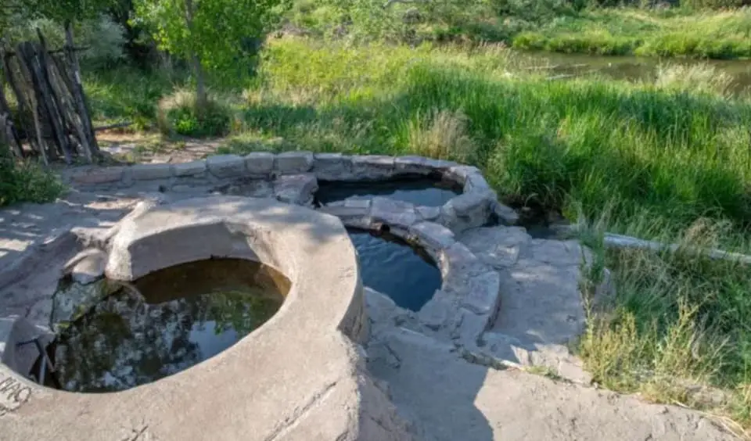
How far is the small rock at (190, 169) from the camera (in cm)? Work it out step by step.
Edges: (174, 170), (206, 166)
True span ≈ 31.8 cm
Span in pixels = √((206 - 174)² + (170 - 166)²) = 32 px
Focal length ≈ 590 px
Distance = focal length × true span / span in pixels = 590 × 31.8 / 32 = 586.3 cm
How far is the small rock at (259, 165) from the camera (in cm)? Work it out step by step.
Edges: (244, 161), (273, 161)
True span ≈ 29.5 cm
Span in pixels = 273 - 244 = 29 px
Distance = focal length × true span / span in pixels = 590 × 29.5 / 29 = 600.2 cm
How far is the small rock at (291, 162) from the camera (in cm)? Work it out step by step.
Edges: (274, 162), (313, 161)
True span ≈ 40.2 cm
Span in pixels = √((313 - 274)² + (162 - 161)²) = 39 px
Distance = focal length × true span / span in pixels = 590 × 40.2 / 39 = 608.2 cm
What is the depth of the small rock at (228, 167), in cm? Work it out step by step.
Edges: (207, 167), (244, 164)
True span ≈ 37.5 cm
Span in pixels = √((244 - 207)² + (167 - 164)²) = 37 px
Distance = focal length × true span / span in pixels = 590 × 37.5 / 37 = 598.0 cm
